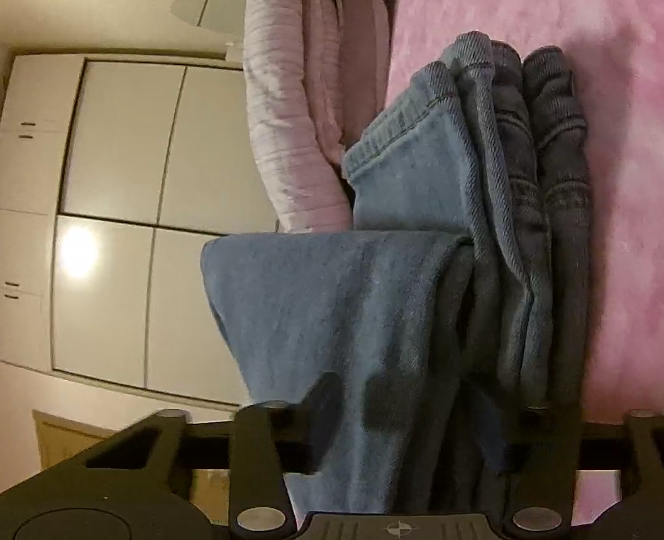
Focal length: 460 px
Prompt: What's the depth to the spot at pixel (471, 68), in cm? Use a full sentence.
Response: The camera is separated from the spot at pixel (471, 68) by 12.8 cm.

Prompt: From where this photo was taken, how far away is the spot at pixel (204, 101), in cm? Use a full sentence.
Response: The spot at pixel (204, 101) lies at roughly 208.0 cm from the camera.

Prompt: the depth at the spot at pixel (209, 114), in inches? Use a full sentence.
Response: Relative to the camera, the spot at pixel (209, 114) sits at a depth of 82.2 in.

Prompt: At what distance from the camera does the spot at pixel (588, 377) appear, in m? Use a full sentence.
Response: From the lens, the spot at pixel (588, 377) is about 0.118 m away.

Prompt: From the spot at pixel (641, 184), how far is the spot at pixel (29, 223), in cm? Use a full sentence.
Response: The direct distance between the spot at pixel (641, 184) and the spot at pixel (29, 223) works out to 256.4 cm.

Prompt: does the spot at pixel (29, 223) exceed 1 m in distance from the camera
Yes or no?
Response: Yes.

